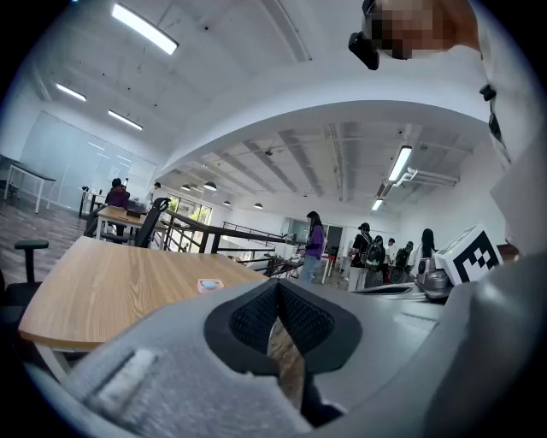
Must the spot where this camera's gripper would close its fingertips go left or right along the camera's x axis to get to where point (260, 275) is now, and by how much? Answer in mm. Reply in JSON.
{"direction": "left", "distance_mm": 132}

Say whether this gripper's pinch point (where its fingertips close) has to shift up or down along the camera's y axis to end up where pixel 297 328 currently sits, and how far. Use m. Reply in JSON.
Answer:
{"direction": "down", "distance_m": 0.025}

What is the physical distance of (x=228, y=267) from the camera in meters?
0.943

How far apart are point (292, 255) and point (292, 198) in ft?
14.625

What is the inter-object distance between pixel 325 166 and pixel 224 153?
12.494 feet

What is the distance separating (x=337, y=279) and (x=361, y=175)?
3605 millimetres

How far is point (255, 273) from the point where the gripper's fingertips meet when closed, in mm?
977

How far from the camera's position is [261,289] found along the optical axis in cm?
8.6

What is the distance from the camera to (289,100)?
41.87 inches

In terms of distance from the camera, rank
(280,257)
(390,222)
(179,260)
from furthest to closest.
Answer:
(390,222) > (280,257) > (179,260)

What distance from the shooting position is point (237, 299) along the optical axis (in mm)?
70

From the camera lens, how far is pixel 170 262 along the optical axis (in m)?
0.654

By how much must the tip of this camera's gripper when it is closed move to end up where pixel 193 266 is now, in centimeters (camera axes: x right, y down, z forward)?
(-55.4, 29.0, 62.5)

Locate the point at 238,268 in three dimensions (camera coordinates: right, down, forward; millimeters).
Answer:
(-305, 438, 988)

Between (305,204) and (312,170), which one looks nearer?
(312,170)

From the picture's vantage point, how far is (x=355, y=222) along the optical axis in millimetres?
5228

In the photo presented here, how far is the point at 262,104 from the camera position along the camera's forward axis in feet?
4.198

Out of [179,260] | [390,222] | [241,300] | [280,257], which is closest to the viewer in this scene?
[241,300]

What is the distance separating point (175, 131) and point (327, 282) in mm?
7167

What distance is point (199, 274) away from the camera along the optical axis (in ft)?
2.173

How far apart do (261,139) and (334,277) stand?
526.1 centimetres

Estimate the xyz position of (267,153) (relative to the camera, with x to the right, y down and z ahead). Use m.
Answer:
(-0.216, -1.462, 2.901)

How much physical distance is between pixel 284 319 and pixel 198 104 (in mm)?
4240

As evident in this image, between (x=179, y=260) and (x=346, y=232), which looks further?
(x=346, y=232)

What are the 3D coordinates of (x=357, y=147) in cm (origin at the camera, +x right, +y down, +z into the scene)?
(202.0, -166.8, 267.5)

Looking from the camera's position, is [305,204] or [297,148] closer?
[297,148]

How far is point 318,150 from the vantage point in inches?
133.45
